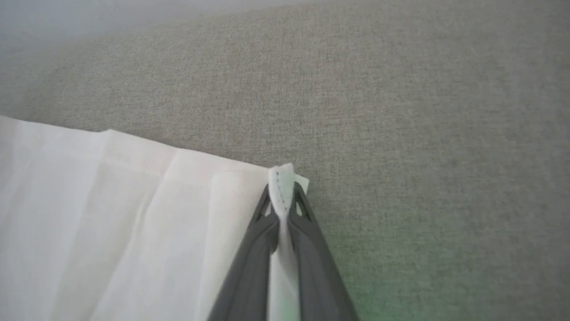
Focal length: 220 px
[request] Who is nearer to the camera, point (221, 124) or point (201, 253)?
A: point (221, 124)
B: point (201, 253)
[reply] B
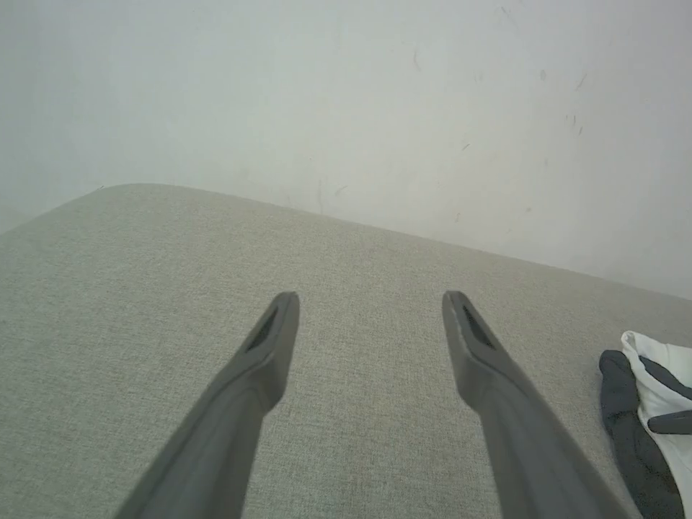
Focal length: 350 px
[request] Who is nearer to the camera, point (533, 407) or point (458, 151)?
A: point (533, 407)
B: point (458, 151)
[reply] A
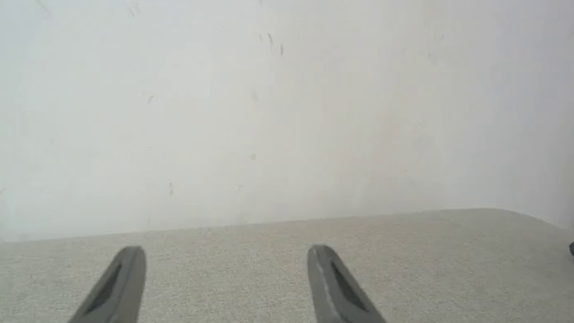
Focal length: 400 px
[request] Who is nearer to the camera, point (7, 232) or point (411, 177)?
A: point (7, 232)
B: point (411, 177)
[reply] A
